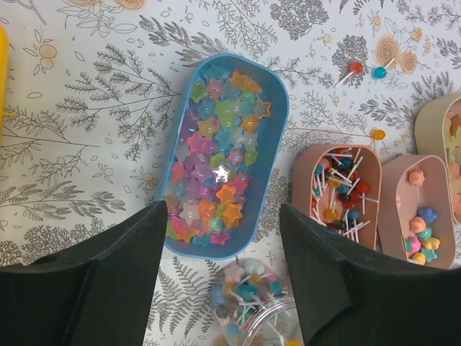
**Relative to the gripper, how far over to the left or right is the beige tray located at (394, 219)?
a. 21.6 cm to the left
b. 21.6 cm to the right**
b

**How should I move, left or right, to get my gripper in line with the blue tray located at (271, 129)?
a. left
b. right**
b

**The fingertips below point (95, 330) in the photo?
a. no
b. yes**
a

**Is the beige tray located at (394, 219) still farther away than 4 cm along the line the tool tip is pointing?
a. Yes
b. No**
a

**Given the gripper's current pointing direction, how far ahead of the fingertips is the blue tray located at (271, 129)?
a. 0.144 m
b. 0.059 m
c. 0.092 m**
a

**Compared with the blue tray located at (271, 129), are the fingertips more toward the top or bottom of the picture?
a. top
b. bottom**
b

